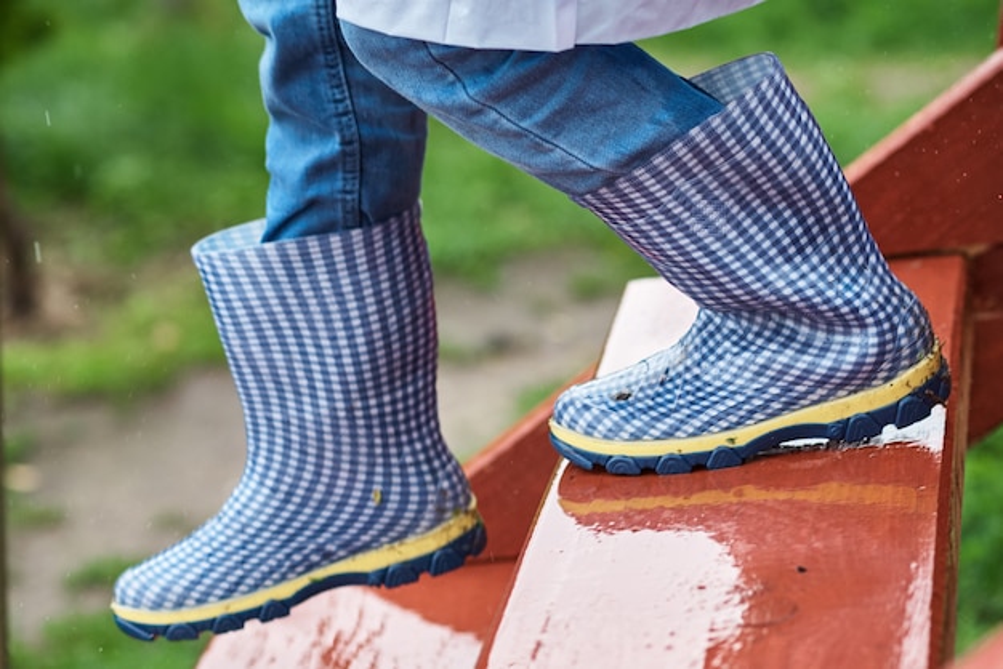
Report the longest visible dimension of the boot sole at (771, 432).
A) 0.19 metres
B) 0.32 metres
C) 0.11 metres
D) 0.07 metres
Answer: A
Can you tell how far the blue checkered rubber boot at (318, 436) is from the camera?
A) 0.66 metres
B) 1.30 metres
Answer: B
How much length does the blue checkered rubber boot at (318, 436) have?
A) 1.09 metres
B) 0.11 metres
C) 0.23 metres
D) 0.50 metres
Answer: C
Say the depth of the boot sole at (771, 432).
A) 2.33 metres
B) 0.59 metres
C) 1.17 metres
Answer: C
